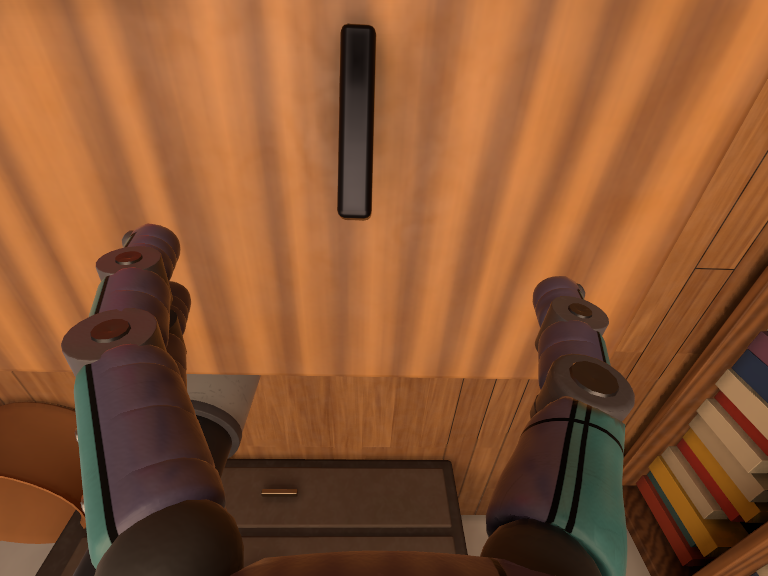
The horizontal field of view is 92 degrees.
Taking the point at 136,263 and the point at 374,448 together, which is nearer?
the point at 136,263

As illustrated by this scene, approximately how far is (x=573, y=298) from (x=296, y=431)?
1.72 m

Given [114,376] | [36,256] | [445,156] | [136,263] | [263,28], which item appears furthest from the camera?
[36,256]

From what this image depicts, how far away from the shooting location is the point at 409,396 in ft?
4.96

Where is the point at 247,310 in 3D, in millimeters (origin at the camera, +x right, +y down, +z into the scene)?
(-111, 18, 303)

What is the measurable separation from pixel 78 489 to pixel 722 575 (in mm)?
2307

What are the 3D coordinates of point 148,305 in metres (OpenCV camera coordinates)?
(-0.039, 0.003, 0.061)

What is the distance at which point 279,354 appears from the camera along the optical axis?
1.092ft

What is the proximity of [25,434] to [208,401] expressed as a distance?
136.2 centimetres

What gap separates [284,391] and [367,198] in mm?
1420

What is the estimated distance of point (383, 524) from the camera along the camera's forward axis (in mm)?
1522

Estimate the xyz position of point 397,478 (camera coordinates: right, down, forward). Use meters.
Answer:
(0.061, 0.858, 1.679)

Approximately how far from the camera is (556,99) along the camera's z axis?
218 millimetres

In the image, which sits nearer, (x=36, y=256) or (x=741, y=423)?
(x=36, y=256)

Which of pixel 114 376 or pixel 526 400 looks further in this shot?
pixel 526 400

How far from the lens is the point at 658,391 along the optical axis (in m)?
1.52

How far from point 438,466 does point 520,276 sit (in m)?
1.69

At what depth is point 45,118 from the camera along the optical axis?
0.22m

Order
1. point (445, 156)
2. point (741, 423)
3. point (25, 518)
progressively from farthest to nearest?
point (25, 518) > point (741, 423) > point (445, 156)

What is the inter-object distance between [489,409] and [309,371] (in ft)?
4.58

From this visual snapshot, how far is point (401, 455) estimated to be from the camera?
69.20 inches

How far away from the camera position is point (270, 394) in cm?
148.7

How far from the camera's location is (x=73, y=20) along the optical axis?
0.19 m
